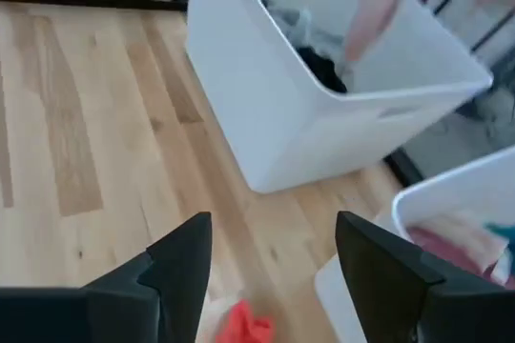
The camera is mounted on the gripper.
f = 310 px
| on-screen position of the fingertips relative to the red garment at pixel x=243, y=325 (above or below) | above |
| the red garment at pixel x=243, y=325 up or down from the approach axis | down |
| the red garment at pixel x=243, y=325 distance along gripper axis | 15.0 cm |
